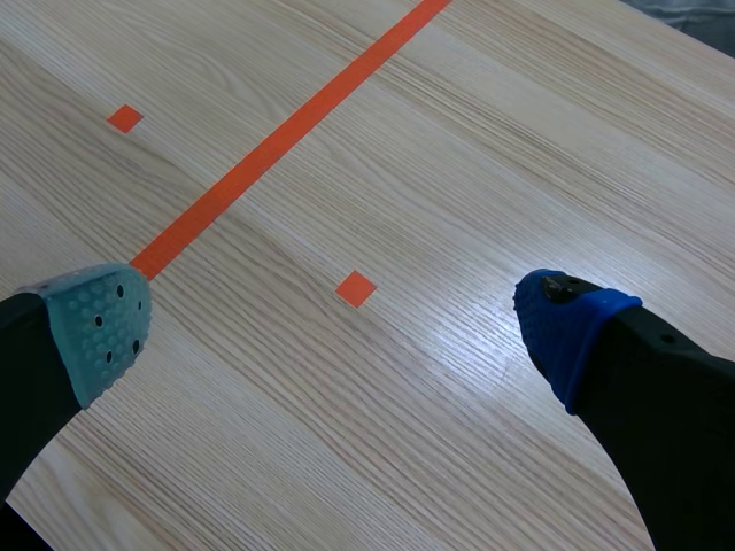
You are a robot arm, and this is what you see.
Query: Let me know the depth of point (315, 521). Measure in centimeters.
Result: 24.6
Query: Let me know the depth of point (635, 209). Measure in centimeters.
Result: 34.4
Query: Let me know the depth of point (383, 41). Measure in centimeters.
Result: 38.9
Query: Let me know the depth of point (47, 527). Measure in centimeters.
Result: 23.5
